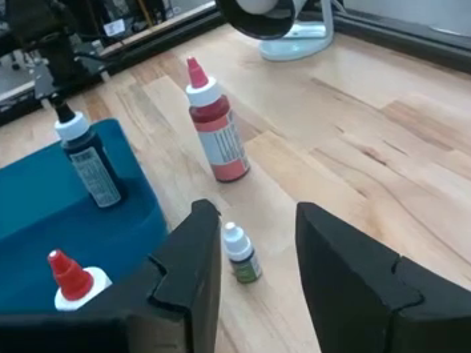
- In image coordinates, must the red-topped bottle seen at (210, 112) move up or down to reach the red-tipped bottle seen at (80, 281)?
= down
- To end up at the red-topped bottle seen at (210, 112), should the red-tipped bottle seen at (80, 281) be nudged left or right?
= right
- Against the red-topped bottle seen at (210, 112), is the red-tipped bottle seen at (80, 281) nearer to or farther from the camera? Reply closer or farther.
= closer
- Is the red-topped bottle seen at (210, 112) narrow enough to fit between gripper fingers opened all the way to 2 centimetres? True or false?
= false
